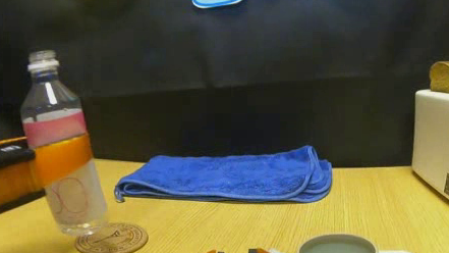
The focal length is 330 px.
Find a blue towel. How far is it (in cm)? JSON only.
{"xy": [274, 178], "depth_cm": 49.2}
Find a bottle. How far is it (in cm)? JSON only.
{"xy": [52, 106], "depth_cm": 24.8}
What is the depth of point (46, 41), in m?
0.691
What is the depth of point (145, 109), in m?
0.662
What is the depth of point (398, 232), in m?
0.315
